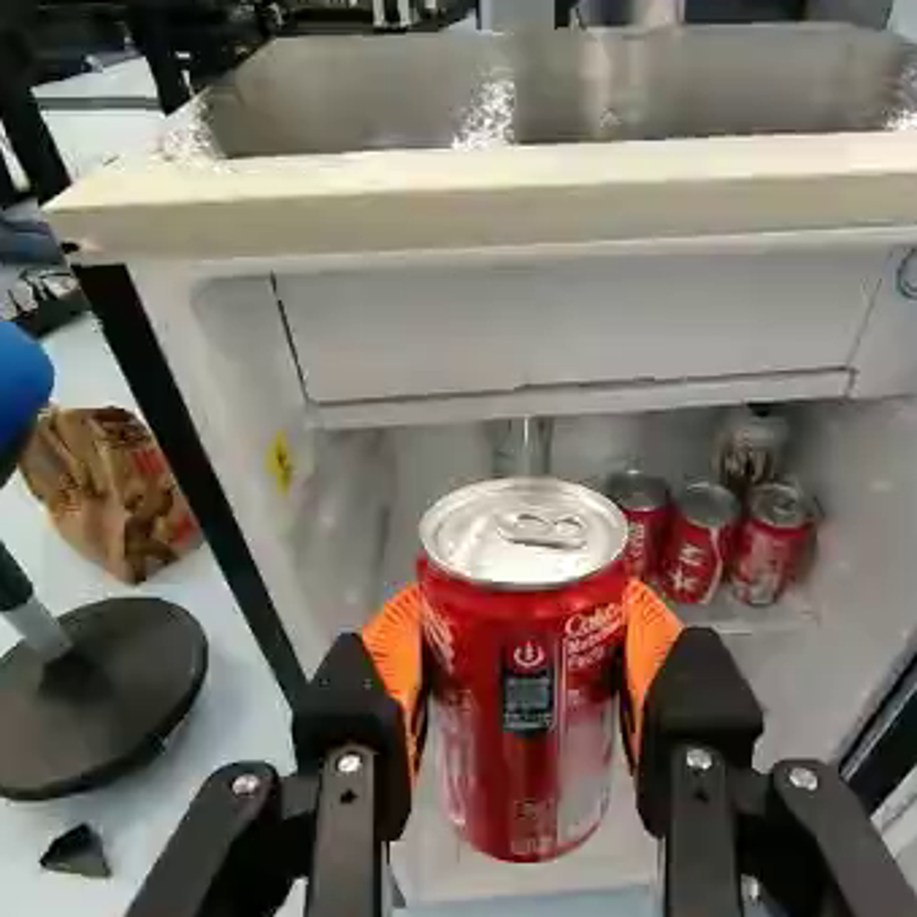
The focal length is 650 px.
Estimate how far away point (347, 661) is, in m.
0.146
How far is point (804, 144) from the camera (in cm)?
25.4
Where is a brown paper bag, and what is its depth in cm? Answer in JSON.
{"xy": [93, 466], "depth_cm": 104.6}
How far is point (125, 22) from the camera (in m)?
1.722
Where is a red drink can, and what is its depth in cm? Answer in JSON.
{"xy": [526, 574], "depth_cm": 14.6}
